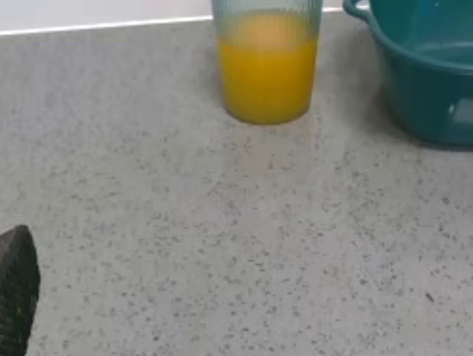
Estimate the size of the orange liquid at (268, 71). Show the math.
Physical size ~ 8.5 cm
Edges: (268, 12), (268, 122)
Apparent size = 122 - 12 = 110 px
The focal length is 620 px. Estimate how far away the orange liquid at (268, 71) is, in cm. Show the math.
Depth = focal length * physical size / apparent size = 620 * 8.5 / 110 = 47.9 cm
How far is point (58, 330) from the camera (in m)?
0.35
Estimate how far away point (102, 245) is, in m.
0.40
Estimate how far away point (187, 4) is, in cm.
63.4
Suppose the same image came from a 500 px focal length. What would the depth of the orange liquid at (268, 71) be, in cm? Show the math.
Depth = focal length * physical size / apparent size = 500 * 8.5 / 110 = 38.6 cm
